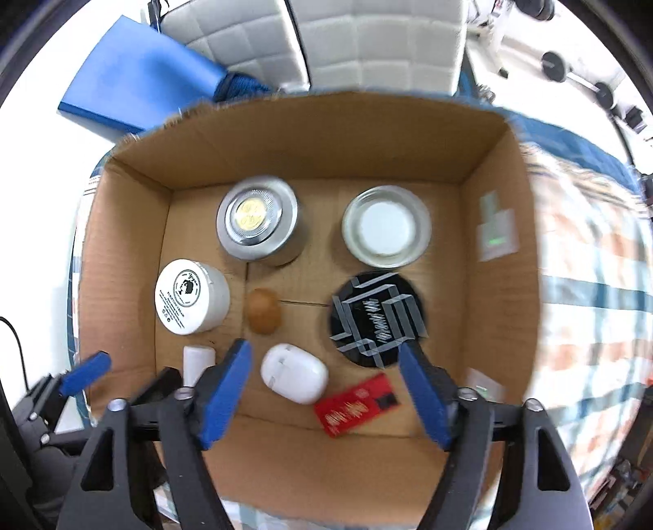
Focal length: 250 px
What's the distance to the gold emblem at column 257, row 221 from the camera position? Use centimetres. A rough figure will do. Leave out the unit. 17
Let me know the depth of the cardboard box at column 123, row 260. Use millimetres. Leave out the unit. 189
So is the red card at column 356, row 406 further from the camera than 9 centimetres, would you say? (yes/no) Yes.
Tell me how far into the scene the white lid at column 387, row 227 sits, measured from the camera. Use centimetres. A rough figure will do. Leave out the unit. 18
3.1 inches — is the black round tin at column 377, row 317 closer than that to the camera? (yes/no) No.
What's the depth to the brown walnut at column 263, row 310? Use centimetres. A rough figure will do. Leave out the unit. 20
